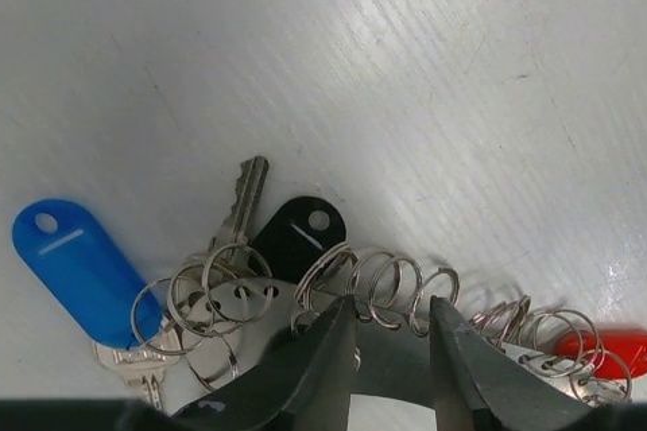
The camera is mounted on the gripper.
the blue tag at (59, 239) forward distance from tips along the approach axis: 9 millimetres
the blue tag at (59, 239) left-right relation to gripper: Left
